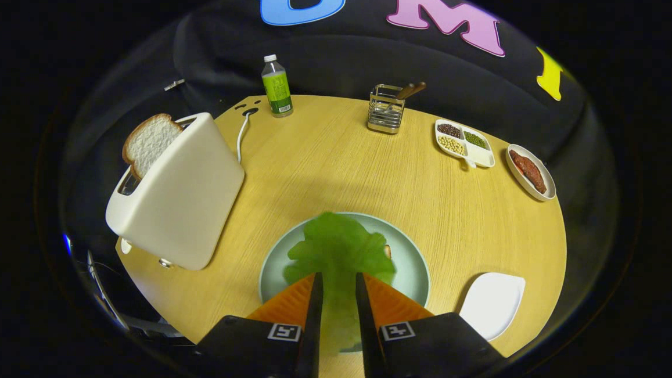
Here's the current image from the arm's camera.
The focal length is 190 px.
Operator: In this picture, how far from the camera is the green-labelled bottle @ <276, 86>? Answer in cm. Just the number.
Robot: 39.9
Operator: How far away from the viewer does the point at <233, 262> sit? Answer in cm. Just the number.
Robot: 24.3
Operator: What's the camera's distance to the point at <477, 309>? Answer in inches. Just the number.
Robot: 6.1
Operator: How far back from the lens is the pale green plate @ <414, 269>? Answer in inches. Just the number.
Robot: 8.0
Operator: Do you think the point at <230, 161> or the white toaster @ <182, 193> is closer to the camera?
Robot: white toaster @ <182, 193>
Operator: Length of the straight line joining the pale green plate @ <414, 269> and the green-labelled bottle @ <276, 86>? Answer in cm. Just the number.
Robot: 51.9
